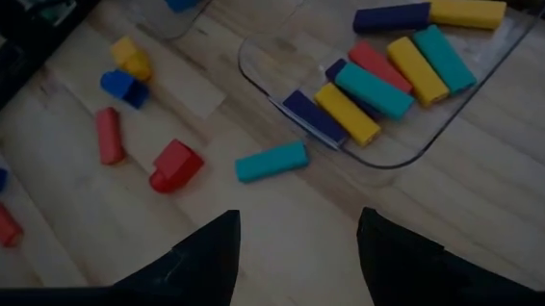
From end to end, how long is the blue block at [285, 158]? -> Physically, the blue block at [285, 158] is about 3.0 inches in length.
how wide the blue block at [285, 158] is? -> The physical width of the blue block at [285, 158] comes out to 1.0 inches.
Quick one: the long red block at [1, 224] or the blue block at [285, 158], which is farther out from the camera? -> When the blue block at [285, 158] and the long red block at [1, 224] are compared by camera distance, the farther is the long red block.
